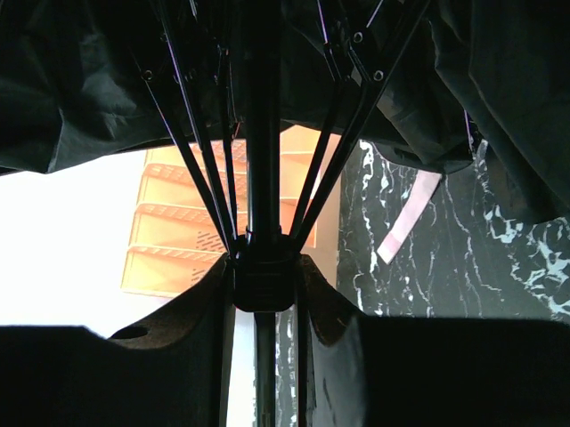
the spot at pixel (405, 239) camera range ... 48.1 centimetres.
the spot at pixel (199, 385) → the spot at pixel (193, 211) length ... 74.8 centimetres.
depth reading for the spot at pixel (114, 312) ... 72.8 centimetres.
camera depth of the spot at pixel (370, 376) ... 4.0 centimetres.
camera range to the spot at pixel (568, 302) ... 30.6 centimetres.
